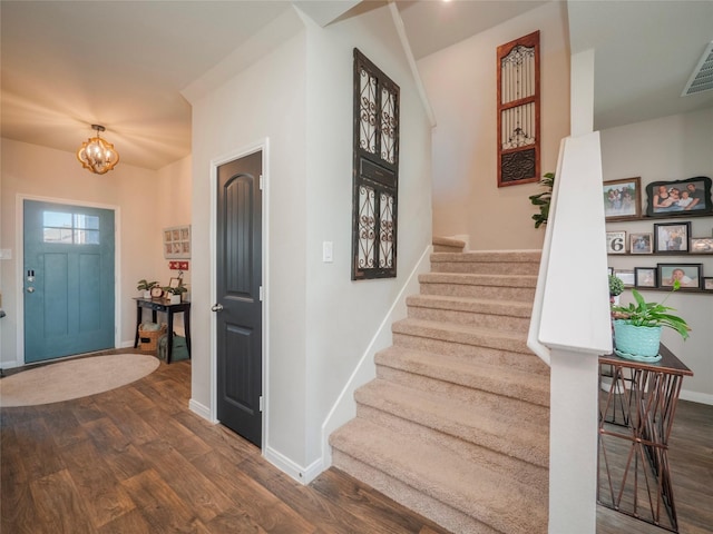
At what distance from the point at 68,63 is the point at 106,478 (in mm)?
2802

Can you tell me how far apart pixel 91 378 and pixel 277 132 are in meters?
3.40

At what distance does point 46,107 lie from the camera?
277 cm

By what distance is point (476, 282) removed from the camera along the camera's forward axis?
2.45 m

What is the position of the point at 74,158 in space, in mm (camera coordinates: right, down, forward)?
(-3787, -1457, 4008)

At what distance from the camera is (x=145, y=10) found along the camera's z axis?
1713mm

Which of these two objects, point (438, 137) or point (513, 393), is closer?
point (513, 393)

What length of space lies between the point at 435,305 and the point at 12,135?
198 inches

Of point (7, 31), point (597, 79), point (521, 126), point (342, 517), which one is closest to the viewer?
point (342, 517)

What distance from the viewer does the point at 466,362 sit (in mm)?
1965

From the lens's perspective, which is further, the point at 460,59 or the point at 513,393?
the point at 460,59

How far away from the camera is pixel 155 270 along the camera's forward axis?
4.77 meters

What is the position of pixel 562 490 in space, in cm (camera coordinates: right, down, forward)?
(68, 74, 99)

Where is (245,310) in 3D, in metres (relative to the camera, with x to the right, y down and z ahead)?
(-0.78, 0.31, 2.10)

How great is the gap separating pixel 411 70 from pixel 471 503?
3.14m

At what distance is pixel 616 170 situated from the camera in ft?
10.8

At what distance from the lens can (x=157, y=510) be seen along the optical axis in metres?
1.51

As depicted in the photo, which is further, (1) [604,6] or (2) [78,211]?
(2) [78,211]

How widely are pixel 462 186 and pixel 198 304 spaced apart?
3.37 m

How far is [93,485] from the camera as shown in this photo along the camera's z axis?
1.68 meters

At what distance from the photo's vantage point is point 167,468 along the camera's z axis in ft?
5.91

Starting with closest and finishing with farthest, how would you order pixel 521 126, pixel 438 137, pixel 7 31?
1. pixel 7 31
2. pixel 521 126
3. pixel 438 137

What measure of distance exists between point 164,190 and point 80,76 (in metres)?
2.50
